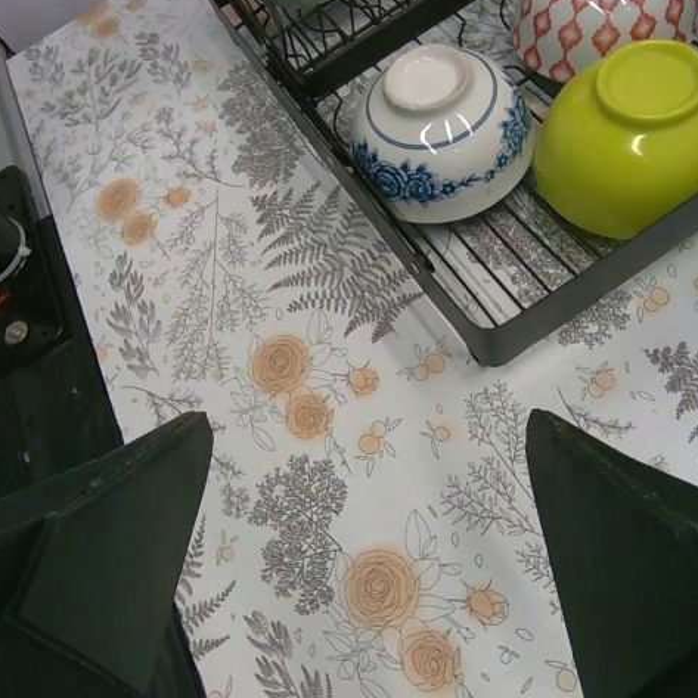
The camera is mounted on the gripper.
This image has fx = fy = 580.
how far left-right is the lime bowl located at 645,130 relative to the hand
Answer in cm.
Right by 13.2 cm

Would the gripper have to move left or right to meet the blue bowl located at 437,130?
Right

Would the lime bowl located at 645,130 remain out ahead of the end effector after it moves 10 cm forward? (yes/no)
Yes

How far is the blue bowl located at 437,130 beyond where the jaws currently end, along the gripper axis (cm)?
21.0 cm

